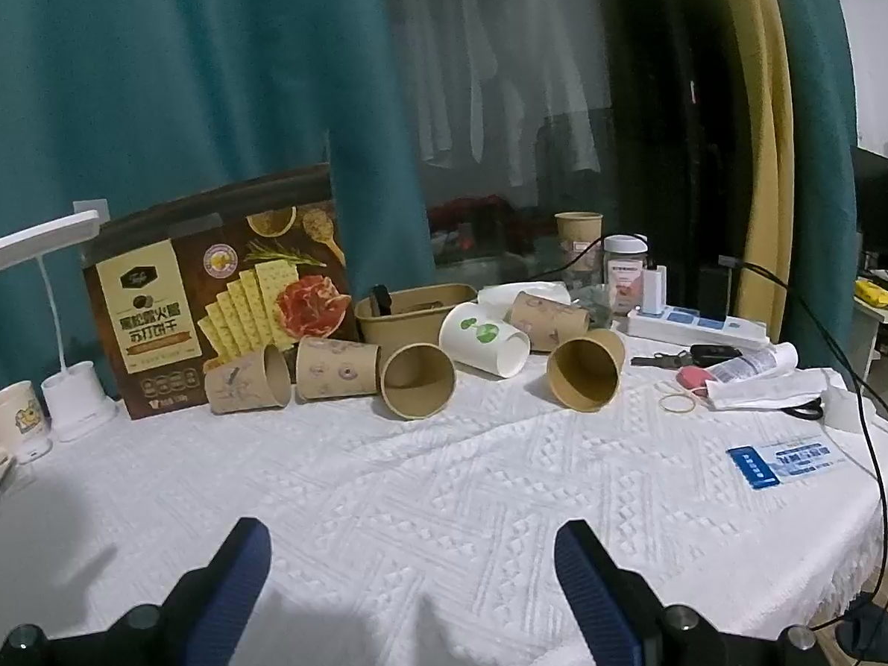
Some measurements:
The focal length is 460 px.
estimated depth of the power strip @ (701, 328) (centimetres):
47.3
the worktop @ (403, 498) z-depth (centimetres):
34.4
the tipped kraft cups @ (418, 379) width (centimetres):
7.6
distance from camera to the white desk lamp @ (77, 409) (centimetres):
52.9
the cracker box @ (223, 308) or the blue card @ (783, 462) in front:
blue card
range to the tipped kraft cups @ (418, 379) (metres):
0.461
